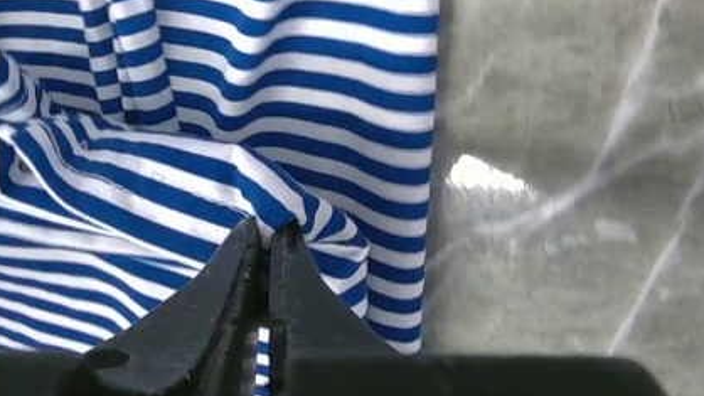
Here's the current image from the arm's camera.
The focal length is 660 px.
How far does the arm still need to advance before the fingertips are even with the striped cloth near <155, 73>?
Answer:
0.066m.
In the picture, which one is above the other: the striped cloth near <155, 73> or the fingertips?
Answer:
The striped cloth near <155, 73>.
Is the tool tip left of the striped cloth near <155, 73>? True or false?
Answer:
False.
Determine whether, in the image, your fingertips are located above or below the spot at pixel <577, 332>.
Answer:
Above.
